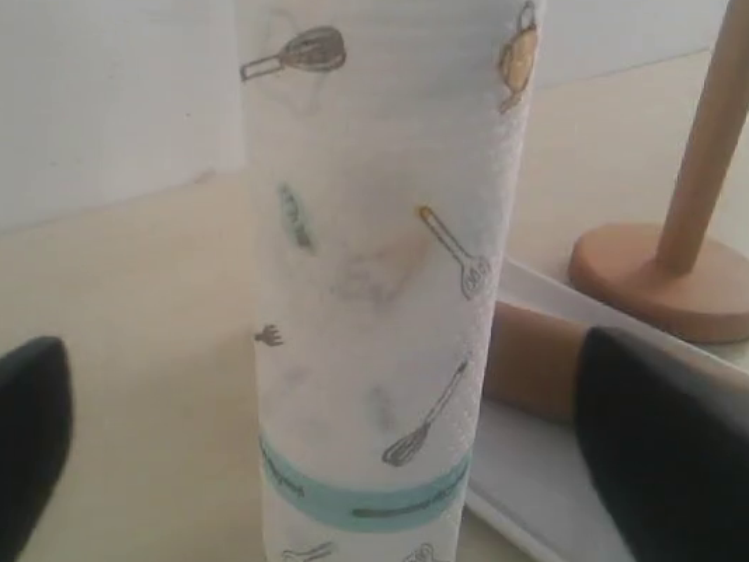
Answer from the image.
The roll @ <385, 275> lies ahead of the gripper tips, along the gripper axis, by 6.8 centimetres.
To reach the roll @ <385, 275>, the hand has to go right.
